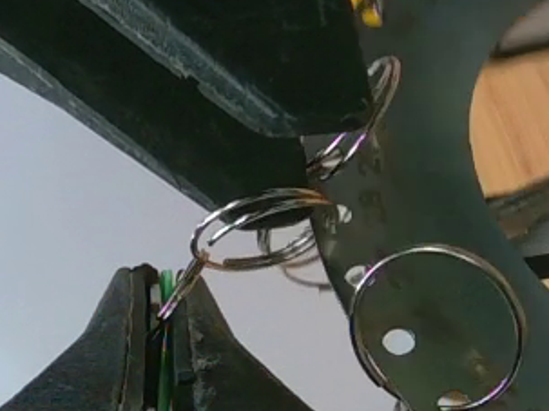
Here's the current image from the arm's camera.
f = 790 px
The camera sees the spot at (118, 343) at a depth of 11 centimeters.
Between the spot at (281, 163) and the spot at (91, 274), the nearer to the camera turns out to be the spot at (281, 163).
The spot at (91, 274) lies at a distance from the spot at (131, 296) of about 64 centimeters.
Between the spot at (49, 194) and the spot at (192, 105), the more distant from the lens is the spot at (49, 194).
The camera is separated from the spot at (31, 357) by 71 centimeters.
